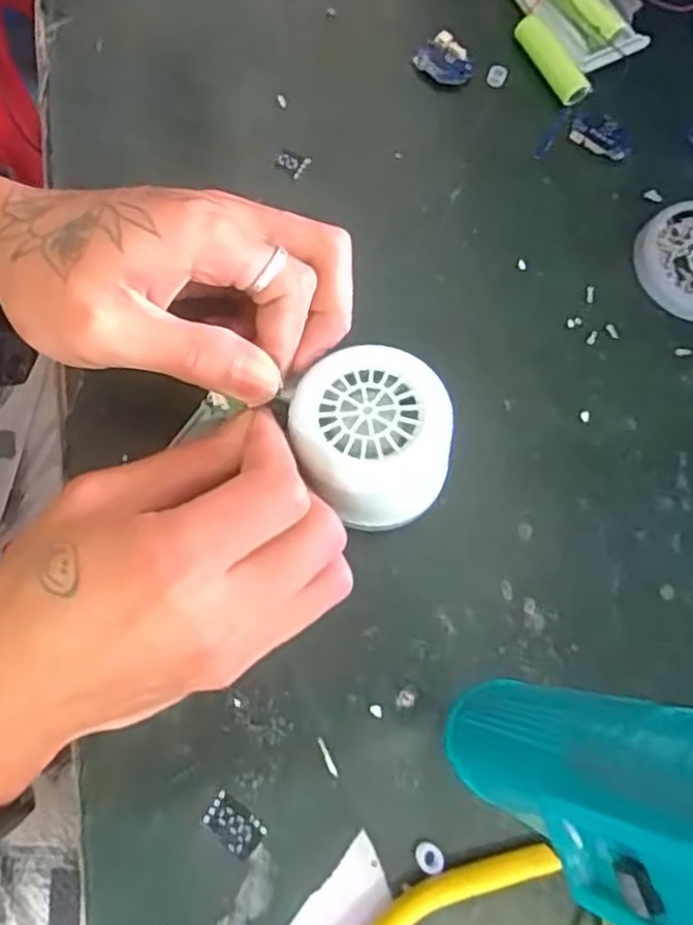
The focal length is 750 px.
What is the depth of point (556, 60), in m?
0.372
